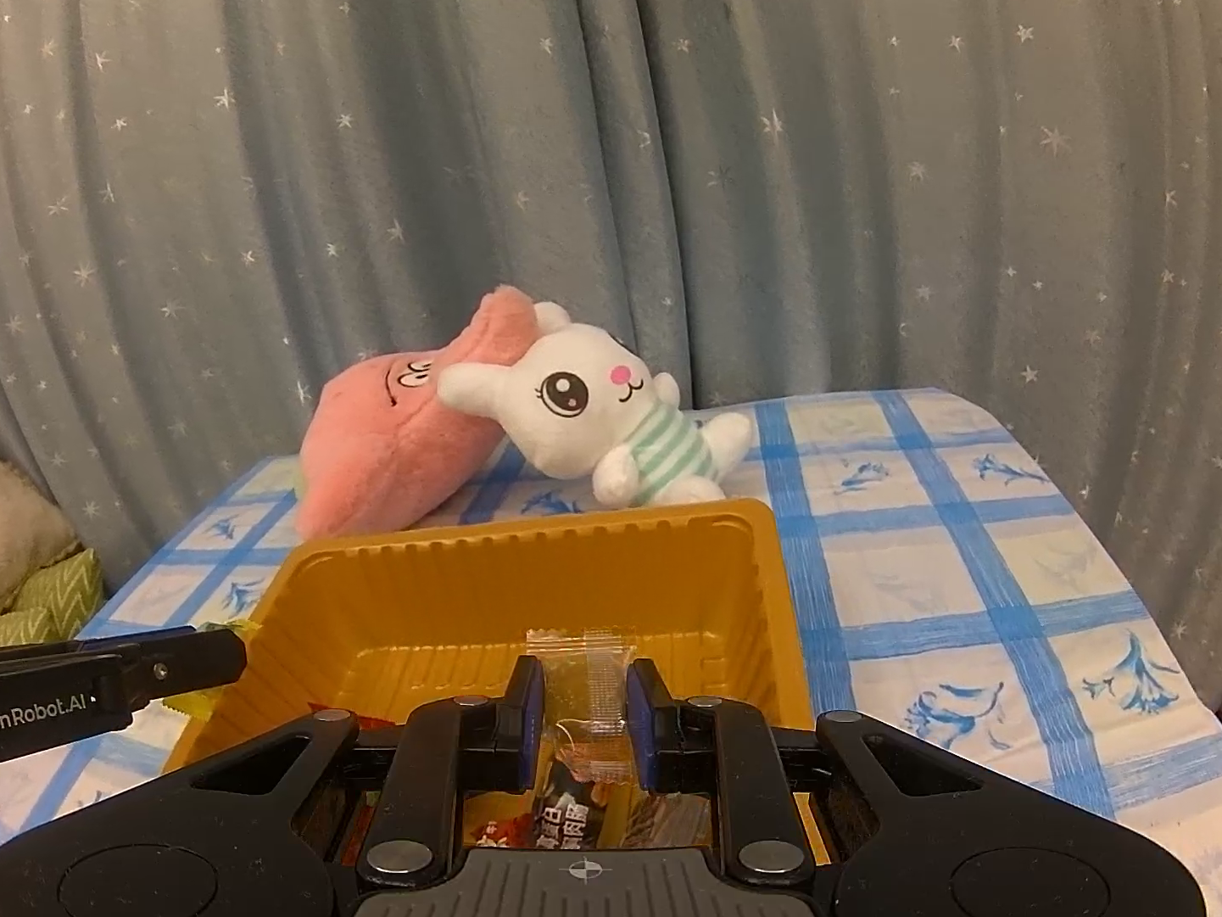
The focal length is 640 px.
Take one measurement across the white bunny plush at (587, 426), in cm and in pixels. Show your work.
Actual span: about 9.3 cm
Edges: (556, 478), (632, 353)
Span in the image = sqrt((632 - 556)^2 + (478 - 353)^2) = 146 px
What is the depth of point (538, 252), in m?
0.527
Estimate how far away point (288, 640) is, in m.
0.312
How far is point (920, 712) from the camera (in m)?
0.255
